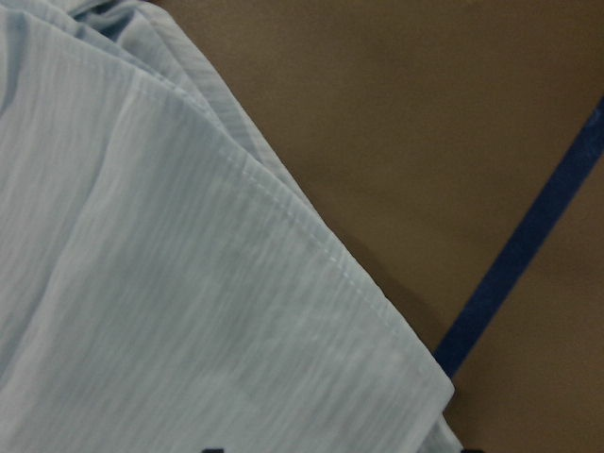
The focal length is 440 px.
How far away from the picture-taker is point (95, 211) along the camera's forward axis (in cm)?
16.7

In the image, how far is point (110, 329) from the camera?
0.542 ft

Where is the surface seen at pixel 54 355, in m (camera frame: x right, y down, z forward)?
(-0.097, 0.051, 0.170)

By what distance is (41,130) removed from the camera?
0.171 metres

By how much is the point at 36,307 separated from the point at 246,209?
0.092 meters

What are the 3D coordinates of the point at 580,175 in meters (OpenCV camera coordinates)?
(0.091, -0.016, 0.142)

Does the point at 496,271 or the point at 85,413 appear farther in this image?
the point at 85,413

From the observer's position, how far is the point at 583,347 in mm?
144

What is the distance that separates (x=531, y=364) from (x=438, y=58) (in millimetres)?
109

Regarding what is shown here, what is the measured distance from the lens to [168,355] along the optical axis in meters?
0.164

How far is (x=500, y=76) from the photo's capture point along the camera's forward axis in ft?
0.486

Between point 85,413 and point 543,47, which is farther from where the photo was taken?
point 85,413

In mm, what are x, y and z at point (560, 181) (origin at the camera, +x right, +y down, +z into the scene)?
(85, -14, 144)

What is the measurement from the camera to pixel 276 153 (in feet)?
0.530

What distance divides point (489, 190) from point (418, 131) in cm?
3.1

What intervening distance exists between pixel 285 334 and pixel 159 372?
5.0cm

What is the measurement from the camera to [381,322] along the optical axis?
15.4cm

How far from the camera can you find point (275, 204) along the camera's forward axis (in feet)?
0.523

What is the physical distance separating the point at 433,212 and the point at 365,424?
0.079 meters

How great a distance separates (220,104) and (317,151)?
0.041m
